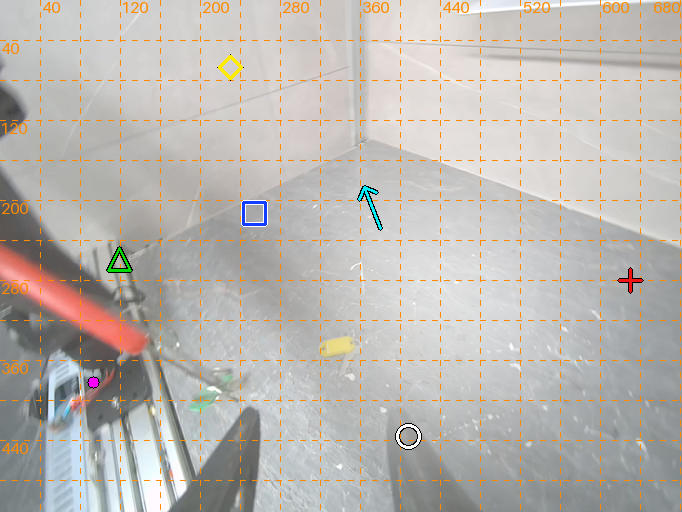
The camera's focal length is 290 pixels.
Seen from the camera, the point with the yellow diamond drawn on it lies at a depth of 626 millimetres.
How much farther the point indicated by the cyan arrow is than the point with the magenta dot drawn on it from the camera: 317 millimetres.
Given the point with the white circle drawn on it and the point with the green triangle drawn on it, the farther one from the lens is the point with the green triangle drawn on it.
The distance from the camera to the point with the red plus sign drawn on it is 437 millimetres.
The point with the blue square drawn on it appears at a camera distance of 646 millimetres.
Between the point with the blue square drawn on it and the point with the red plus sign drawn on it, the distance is 659 millimetres.
